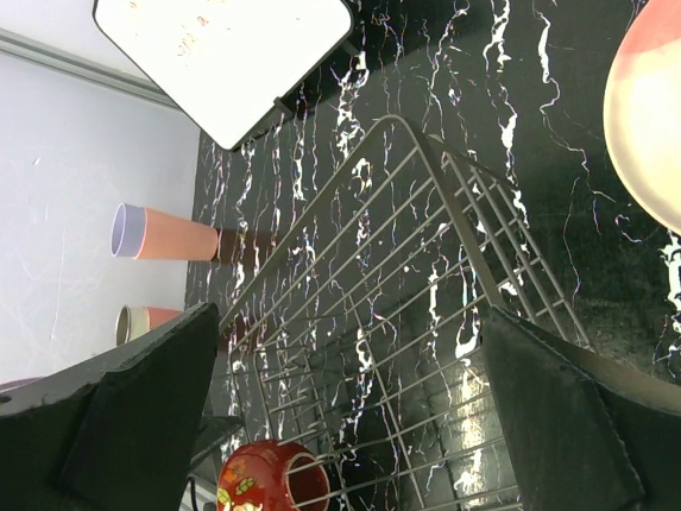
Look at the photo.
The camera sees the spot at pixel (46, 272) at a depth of 80 cm.
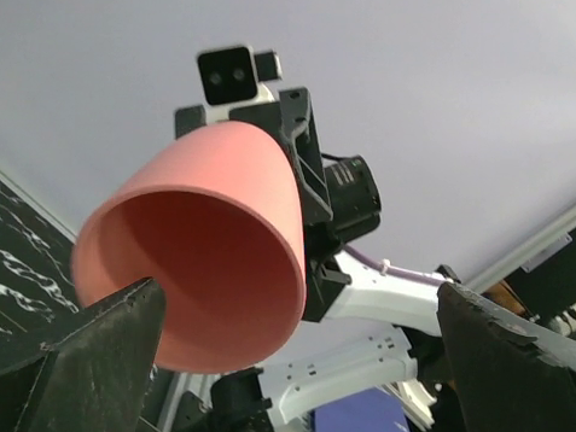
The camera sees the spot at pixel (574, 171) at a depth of 82 cm.
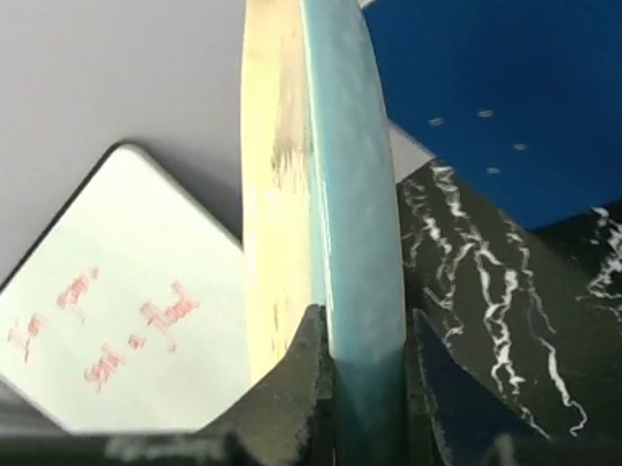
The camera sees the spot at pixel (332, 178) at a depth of 11 cm.
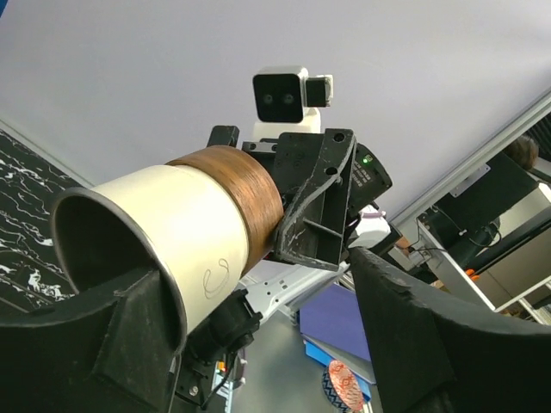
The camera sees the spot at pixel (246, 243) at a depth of 15 cm.
